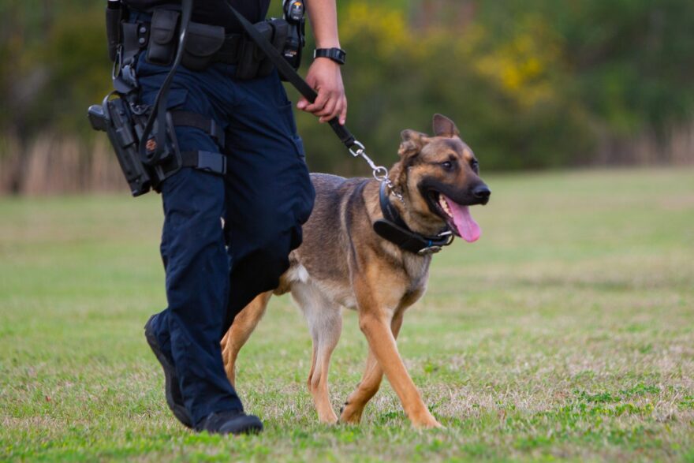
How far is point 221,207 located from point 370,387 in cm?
202

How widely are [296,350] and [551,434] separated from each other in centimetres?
833

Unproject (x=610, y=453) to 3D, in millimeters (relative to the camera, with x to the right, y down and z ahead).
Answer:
(972, 822, 7848)

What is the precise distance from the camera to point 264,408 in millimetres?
11492

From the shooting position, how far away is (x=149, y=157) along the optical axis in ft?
28.7

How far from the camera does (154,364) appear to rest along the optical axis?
15.4 m

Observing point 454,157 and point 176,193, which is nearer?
point 176,193

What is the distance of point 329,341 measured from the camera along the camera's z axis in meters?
12.3

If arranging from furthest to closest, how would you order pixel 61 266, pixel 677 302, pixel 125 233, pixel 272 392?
pixel 125 233 → pixel 61 266 → pixel 677 302 → pixel 272 392

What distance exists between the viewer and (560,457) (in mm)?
7766

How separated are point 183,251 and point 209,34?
3.18 ft

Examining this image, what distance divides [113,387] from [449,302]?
9998 mm

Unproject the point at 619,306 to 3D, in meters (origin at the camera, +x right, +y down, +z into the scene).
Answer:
(2.66, 0.73, 20.70)

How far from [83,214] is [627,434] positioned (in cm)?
4498

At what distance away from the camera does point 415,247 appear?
1052cm

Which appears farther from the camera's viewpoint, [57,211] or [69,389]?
[57,211]

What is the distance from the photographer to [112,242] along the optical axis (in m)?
41.1

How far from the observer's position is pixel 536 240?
37.4 m

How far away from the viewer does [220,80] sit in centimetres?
909

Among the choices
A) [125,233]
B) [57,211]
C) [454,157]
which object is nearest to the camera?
[454,157]

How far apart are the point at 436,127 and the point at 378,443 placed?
144 inches

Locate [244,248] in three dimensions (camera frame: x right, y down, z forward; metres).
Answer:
(-0.45, 0.07, 9.37)

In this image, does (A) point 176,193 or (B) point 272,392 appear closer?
(A) point 176,193
